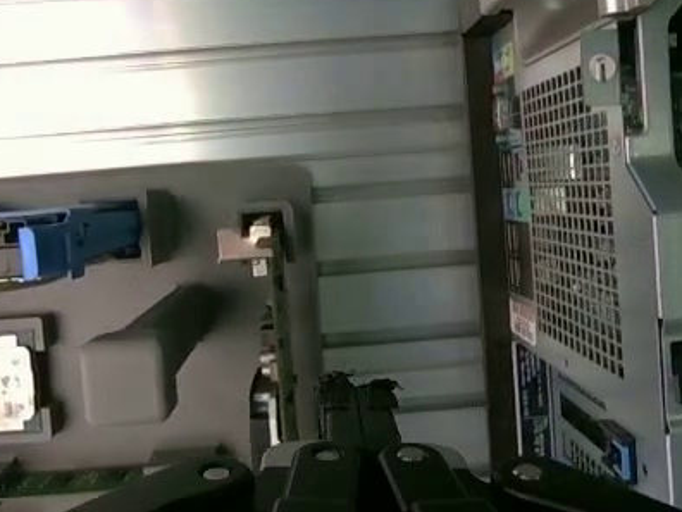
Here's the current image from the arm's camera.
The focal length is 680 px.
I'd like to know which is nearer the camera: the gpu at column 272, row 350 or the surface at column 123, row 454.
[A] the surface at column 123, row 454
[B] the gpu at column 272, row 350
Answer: [B]
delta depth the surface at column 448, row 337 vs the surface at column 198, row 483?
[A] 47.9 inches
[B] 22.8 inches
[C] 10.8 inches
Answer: [C]
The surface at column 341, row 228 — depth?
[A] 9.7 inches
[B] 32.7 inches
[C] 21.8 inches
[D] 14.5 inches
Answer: [D]
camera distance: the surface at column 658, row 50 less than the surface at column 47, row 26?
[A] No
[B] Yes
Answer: [B]
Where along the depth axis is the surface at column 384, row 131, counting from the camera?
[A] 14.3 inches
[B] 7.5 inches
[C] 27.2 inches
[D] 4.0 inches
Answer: [A]
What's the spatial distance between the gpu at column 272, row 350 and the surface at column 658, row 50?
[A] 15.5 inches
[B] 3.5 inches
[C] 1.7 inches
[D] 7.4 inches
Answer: [D]
